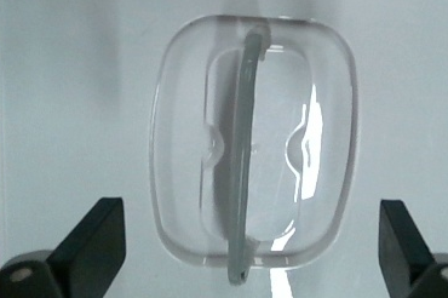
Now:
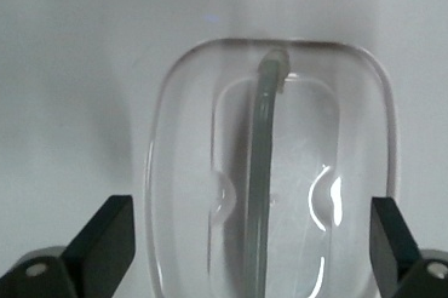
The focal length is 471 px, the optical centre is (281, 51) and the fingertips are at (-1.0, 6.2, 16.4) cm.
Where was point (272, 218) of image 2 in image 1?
[253, 164]
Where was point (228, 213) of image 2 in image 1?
[217, 160]
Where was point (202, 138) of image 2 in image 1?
[197, 97]
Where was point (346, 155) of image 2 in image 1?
[317, 115]
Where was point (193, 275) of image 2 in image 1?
[187, 212]
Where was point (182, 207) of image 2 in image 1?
[179, 155]
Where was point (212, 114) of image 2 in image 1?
[206, 77]
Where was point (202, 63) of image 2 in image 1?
[199, 35]
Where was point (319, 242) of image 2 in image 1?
[291, 186]
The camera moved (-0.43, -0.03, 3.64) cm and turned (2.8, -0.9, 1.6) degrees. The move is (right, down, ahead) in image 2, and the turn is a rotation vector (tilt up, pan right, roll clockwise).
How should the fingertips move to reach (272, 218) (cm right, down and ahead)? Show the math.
In image 1: (253, 164)
Lens distortion: small
Without the rotation = (253, 164) rotated by (-2.8, 0.9, -1.6) degrees = (264, 189)
Disparity in y = 189 - 218 = -29 px
Pixels from centre = 189 - 51 = 138 px
Depth = (focal length * move down - pixels from centre * move ahead) / disparity = (471 * (-0.03) - 138 * 3.64) / (-29) = (-14.13 - 502.32) / (-29) = -516.45 / (-29) = 17.8 cm
Right of the camera = (x - centre x) * depth / focal length = (272 - 281) * 17.8 / 471 = -0.3 cm
Down from the camera = (y - centre y) * depth / focal length = (218 - 51) * 17.8 / 471 = 6.3 cm
From the fingertips = (right, down, depth) - fingertips = (-0.3, 6.3, 17.8) - (-1.0, 6.2, 16.4) = (0.7, 0.1, 1.4) cm
Between the fingers? maybe
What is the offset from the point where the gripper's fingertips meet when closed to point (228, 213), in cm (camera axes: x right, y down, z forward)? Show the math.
In image 1: (217, 160)
Lens distortion: small
Without the rotation = (217, 160) rotated by (-2.8, 0.9, -1.6) degrees = (227, 186)
Disparity in y = 186 - 213 = -27 px
Pixels from centre = 186 - 51 = 135 px
Depth = (focal length * move down - pixels from centre * move ahead) / disparity = (471 * (-0.03) - 135 * 3.64) / (-27) = (-14.13 - 491.4) / (-27) = -505.53 / (-27) = 18.7 cm
Right of the camera = (x - centre x) * depth / focal length = (228 - 281) * 18.7 / 471 = -2.1 cm
Down from the camera = (y - centre y) * depth / focal length = (213 - 51) * 18.7 / 471 = 6.4 cm
From the fingertips = (right, down, depth) - fingertips = (-2.1, 6.4, 18.7) - (-1.0, 6.2, 16.4) = (-1.1, 0.2, 2.3) cm
Between the fingers? no
